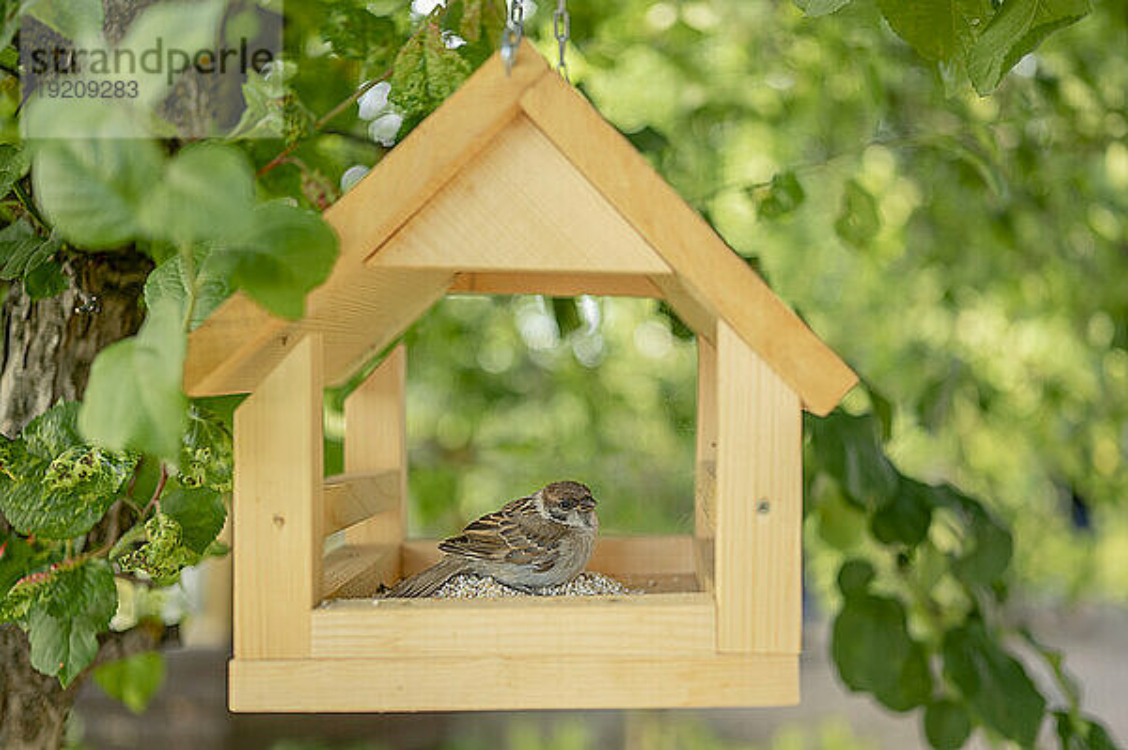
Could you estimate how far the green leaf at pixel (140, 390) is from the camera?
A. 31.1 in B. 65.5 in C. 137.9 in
A
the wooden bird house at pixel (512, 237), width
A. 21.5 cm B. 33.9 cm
B
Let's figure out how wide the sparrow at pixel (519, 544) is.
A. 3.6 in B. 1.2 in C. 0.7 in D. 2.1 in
D
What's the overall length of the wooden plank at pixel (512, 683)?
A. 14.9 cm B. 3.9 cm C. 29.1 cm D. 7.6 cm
C
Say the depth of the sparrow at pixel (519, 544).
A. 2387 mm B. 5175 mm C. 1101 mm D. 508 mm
C
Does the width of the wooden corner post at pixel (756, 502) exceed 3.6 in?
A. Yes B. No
B
